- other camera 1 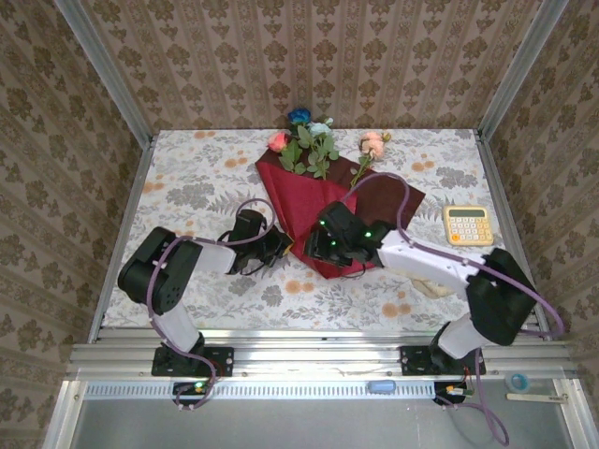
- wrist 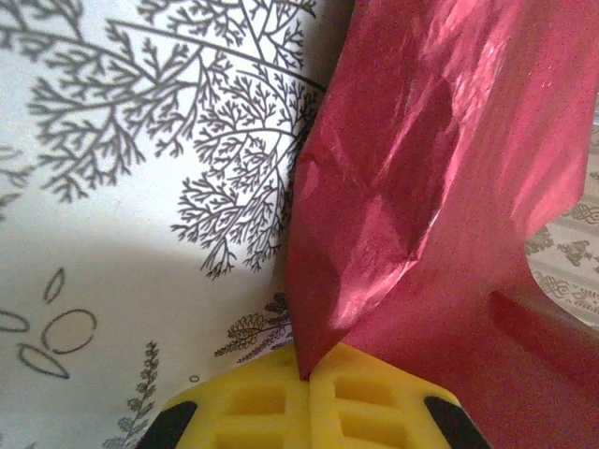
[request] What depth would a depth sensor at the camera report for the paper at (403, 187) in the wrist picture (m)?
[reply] approximately 0.076 metres
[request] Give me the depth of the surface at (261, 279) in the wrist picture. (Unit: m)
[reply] approximately 0.087 metres
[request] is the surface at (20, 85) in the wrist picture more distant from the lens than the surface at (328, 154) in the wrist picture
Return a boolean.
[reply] false
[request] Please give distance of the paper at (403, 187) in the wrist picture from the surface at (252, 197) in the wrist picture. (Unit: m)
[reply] approximately 0.031 metres
